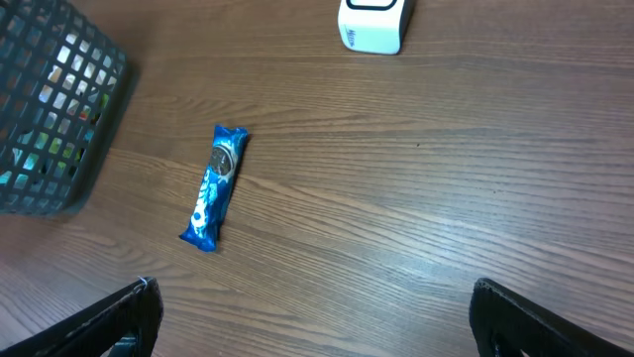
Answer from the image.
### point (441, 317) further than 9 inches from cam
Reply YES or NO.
YES

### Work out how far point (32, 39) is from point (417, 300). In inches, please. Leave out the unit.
25.8

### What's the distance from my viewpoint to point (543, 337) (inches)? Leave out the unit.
2.6

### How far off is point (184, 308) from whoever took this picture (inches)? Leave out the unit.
18.7

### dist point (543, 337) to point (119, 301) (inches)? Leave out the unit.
3.7

